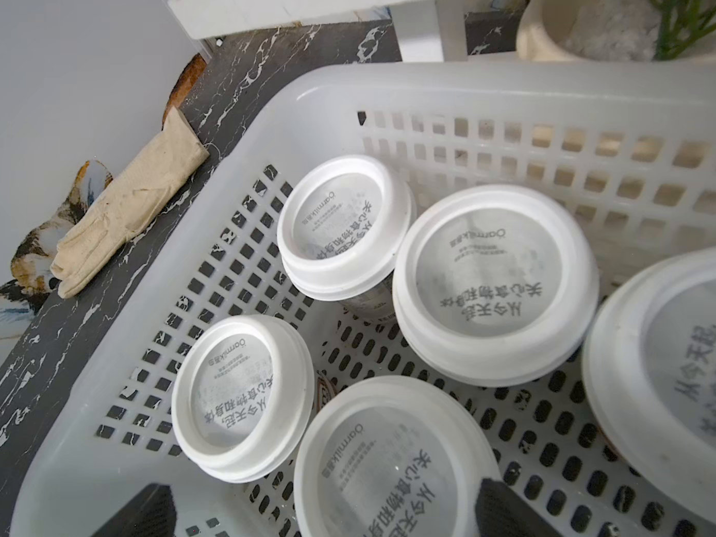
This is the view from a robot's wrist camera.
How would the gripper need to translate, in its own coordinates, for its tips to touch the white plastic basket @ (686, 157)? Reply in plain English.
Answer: For the tool tip to get to the white plastic basket @ (686, 157), move it 11.2 centimeters to the right, 7.7 centimeters up and 5.4 centimeters forward.
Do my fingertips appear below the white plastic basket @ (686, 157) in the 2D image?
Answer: Yes.
